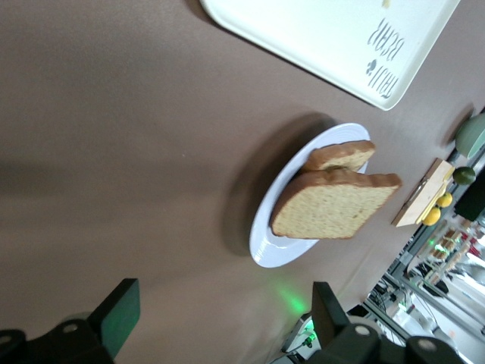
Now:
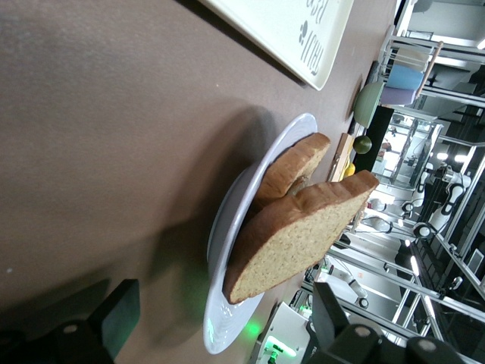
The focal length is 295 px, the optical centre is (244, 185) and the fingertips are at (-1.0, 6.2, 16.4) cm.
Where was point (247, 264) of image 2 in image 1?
[285, 204]
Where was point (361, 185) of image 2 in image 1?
[384, 181]
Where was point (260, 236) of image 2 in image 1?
[296, 188]
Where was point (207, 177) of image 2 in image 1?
[276, 148]
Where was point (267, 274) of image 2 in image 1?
[301, 221]
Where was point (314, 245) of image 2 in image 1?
[340, 216]
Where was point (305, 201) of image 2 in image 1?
[332, 176]
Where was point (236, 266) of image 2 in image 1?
[279, 204]
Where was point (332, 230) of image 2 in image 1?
[357, 210]
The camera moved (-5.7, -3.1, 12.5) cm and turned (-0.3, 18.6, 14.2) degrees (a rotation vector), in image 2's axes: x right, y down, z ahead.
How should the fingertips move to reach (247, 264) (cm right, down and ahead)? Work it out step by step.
In image 1: (285, 204)
Lens distortion: small
With the camera's turn undone = (285, 204) rotated by (0.3, -18.6, -14.2) degrees = (193, 204)
Parallax in y = 204 − 264 = -60 px
Pixels from centre = 204 − 185 = 19 px
Depth = (focal length × move down − pixels from centre × move ahead) / parallax = (295 × (-3.1) − 19 × 12.5) / (-60) = (-914.5 − 237.5) / (-60) = -1152 / (-60) = 19.2 cm
Right of the camera = (x − centre x) × depth / focal length = (247 − 244) × 19.2 / 295 = 0.2 cm
Down from the camera = (y − centre y) × depth / focal length = (264 − 185) × 19.2 / 295 = 5.1 cm
From the fingertips = (right, down, depth) − fingertips = (0.2, 5.1, 19.2) − (-1.0, 6.2, 16.4) = (1.2, -1.1, 2.8) cm
Would closing now pinch that exact spot? no
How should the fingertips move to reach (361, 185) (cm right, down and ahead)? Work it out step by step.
In image 1: (384, 181)
Lens distortion: small
With the camera's turn undone = (384, 181) rotated by (0.3, -18.6, -14.2) degrees = (275, 160)
Parallax in x = 275 − 361 = -86 px
Pixels from centre = 275 − 244 = 31 px
Depth = (focal length × move right − pixels from centre × move ahead) / parallax = (295 × (-5.7) − 31 × 12.5) / (-86) = (-1681.5 − 387.5) / (-86) = -2069 / (-86) = 24.1 cm
Right of the camera = (x − centre x) × depth / focal length = (361 − 244) × 24.1 / 295 = 9.6 cm
Down from the camera = (y − centre y) × depth / focal length = (185 − 185) × 24.1 / 295 = 0.0 cm
From the fingertips = (right, down, depth) − fingertips = (9.6, 0.0, 24.1) − (-1.0, 6.2, 16.4) = (10.6, -6.2, 7.7) cm
Would closing now pinch that exact spot? no
